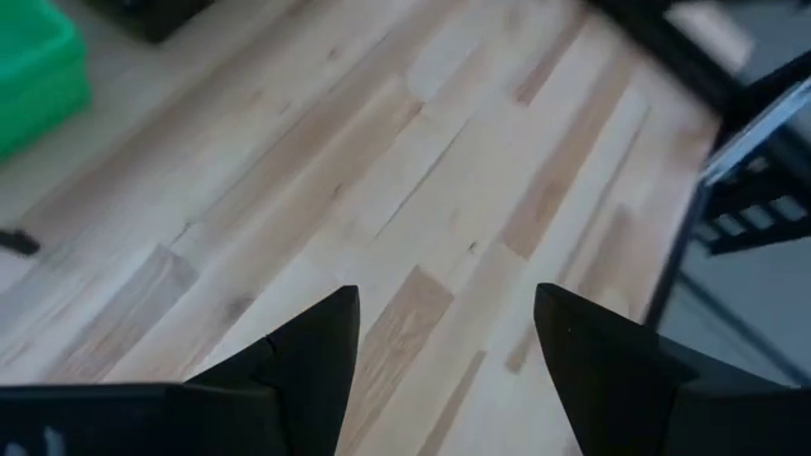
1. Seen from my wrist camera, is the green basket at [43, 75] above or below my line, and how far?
6.0 cm up.
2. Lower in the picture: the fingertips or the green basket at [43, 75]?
The fingertips.
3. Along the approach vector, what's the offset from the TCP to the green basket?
Roughly 14.6 cm.
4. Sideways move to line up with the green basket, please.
21.5 cm to the left.
